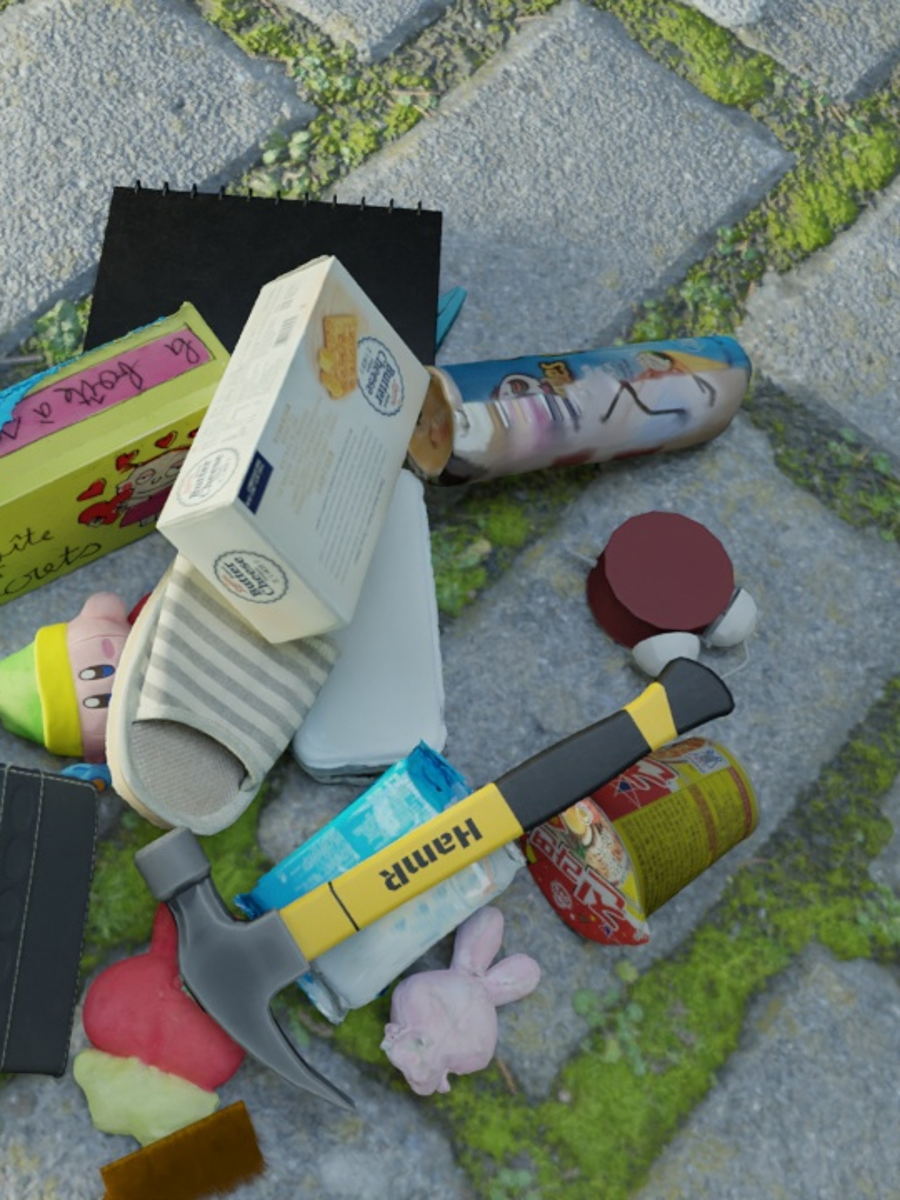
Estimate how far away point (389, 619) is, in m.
0.91
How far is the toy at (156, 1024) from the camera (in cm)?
82.6
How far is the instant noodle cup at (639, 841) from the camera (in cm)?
88.2
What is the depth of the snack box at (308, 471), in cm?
86.2
